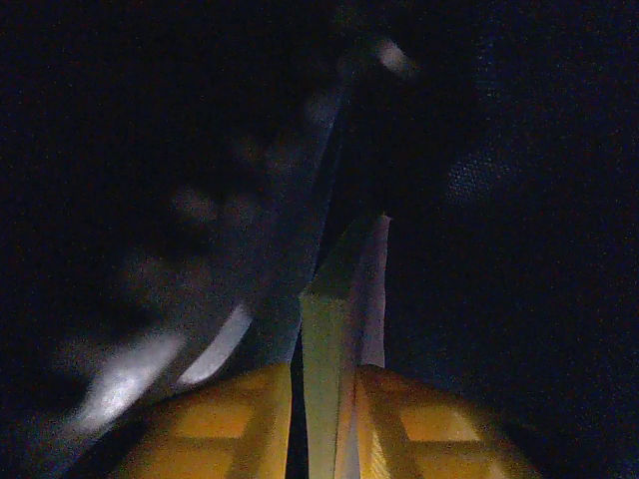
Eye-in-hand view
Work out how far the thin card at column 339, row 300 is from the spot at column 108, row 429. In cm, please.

4.3 centimeters.

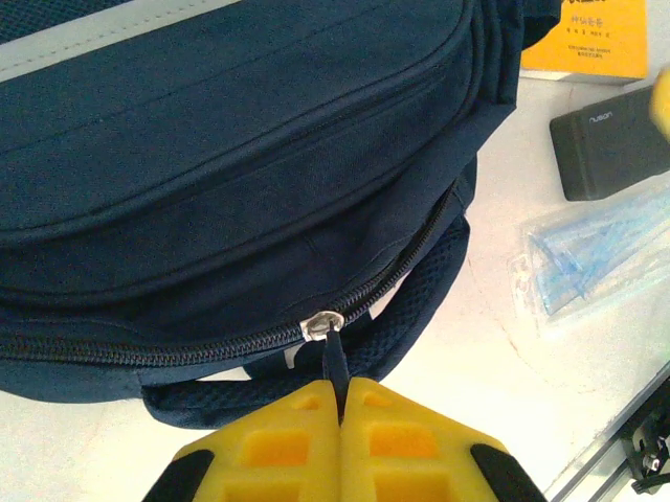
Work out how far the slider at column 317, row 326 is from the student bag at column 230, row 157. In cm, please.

7.1 centimeters.

